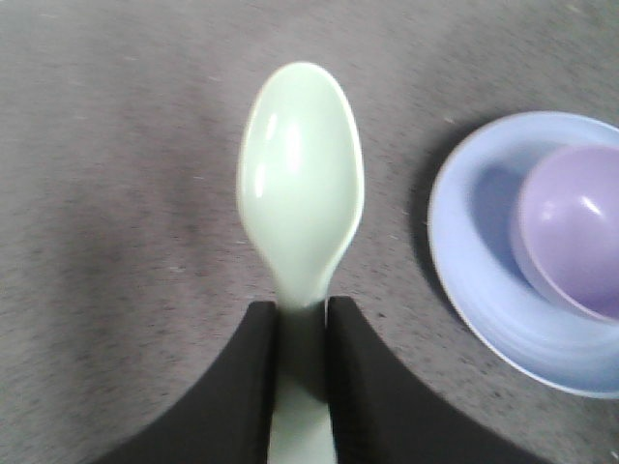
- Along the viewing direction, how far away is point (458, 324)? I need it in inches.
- 14.0 inches
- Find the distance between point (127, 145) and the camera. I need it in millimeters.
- 401 millimeters
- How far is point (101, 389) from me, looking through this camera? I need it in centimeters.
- 32.7 centimeters
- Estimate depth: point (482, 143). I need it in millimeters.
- 382 millimeters
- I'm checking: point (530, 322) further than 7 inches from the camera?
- yes
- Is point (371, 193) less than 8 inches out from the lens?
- no
